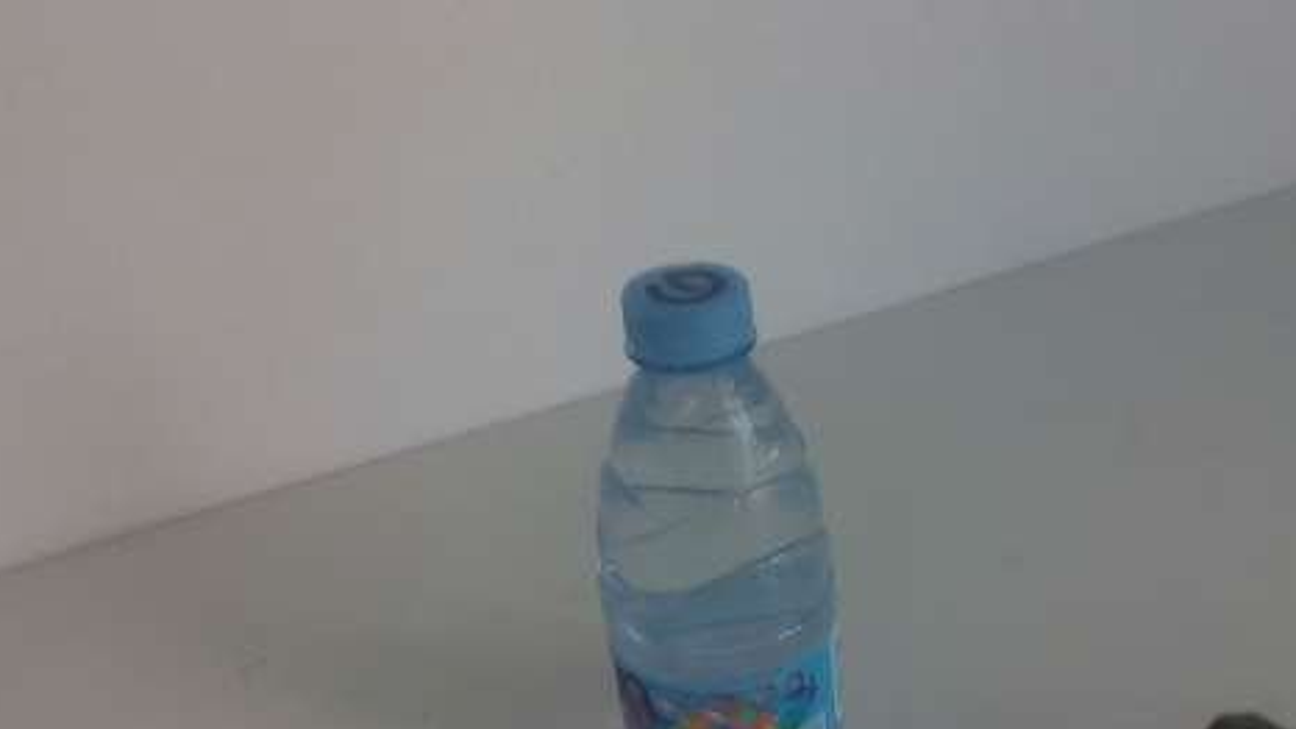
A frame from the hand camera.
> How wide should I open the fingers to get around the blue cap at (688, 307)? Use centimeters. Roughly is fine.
3 cm
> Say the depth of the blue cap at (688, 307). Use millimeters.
296 mm
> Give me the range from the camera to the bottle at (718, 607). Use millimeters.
331 mm
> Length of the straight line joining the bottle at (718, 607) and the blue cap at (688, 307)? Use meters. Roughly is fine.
0.08 m
